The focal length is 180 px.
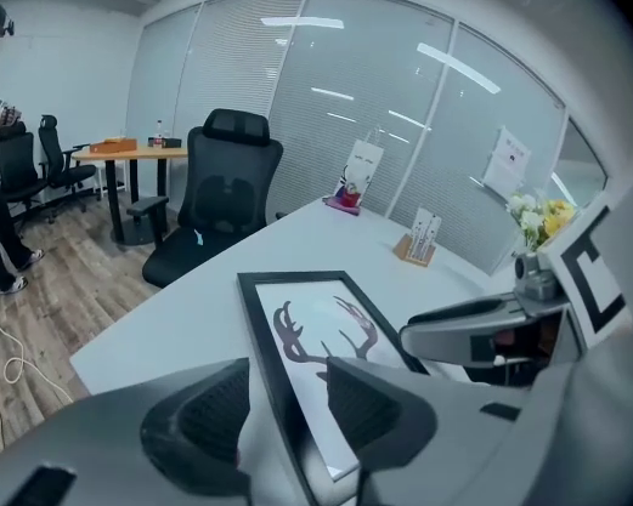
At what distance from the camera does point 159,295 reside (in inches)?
5.69

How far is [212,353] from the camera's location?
123mm

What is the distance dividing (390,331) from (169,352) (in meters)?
0.222

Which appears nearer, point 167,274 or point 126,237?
point 167,274

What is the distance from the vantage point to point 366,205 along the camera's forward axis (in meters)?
1.352

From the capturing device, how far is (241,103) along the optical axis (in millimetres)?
1218

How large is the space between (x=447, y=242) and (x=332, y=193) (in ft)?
3.151

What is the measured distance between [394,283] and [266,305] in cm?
25.5

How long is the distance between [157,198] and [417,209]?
155.0 cm

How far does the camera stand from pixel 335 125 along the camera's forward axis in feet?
3.855

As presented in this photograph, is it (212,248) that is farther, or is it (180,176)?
(180,176)

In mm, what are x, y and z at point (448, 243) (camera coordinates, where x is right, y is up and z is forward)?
(1024, 85, 1292)

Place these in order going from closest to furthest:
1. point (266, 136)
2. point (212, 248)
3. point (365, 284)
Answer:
point (365, 284)
point (212, 248)
point (266, 136)

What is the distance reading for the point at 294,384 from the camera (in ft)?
0.382

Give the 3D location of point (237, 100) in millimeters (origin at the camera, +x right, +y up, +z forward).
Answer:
(-614, 1309, 1209)

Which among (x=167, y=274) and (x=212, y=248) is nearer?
(x=167, y=274)

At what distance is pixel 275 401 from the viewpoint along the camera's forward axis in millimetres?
100

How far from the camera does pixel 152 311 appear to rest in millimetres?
127

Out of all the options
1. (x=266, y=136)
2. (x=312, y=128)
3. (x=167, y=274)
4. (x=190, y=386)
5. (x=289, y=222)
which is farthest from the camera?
(x=312, y=128)

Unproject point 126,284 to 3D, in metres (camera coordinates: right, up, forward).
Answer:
(-1.258, -0.195, 0.832)

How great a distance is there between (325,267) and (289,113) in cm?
141.6

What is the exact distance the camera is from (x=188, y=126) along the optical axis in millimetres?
1371

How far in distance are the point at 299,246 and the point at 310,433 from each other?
276 millimetres
